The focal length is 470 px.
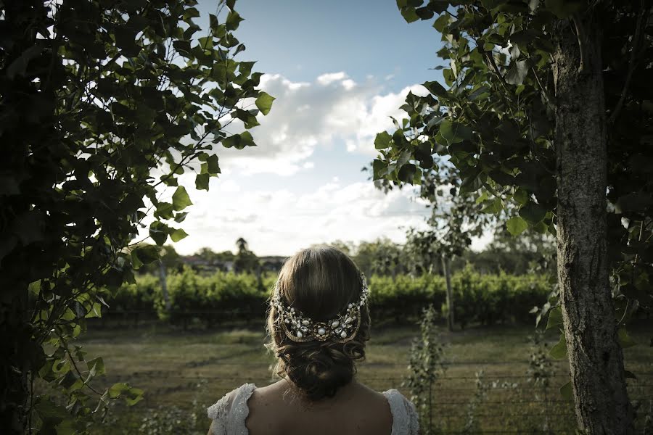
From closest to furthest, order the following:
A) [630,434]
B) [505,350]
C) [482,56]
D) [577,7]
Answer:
[577,7] → [630,434] → [482,56] → [505,350]

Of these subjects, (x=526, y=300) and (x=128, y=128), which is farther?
(x=526, y=300)

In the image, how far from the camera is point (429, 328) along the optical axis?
6.42 meters

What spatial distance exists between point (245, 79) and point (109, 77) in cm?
59

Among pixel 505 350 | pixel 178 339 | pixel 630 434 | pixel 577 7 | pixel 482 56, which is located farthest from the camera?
pixel 178 339

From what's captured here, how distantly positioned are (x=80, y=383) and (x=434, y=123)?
1973 mm

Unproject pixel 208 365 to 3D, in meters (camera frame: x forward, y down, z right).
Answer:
(11.81, 3.77, -2.99)

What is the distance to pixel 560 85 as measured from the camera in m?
1.92

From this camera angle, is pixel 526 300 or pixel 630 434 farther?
pixel 526 300

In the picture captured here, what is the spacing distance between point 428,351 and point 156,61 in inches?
211

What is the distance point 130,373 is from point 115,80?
1035 cm

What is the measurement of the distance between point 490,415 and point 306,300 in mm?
5914

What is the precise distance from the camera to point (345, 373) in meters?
1.89

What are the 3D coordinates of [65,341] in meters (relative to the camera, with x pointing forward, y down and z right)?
(2.19, 0.58, -1.23)

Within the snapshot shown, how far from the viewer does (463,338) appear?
15703mm

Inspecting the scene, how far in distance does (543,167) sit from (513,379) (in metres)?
8.90

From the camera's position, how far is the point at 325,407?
6.17 feet

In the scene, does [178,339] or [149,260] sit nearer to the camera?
[149,260]

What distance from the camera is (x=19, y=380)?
171cm

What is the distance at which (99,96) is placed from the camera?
172 centimetres

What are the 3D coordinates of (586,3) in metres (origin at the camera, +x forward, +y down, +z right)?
(1.79, -0.82, 1.00)

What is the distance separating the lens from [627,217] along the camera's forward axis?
216 centimetres

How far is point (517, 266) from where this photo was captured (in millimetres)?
37250
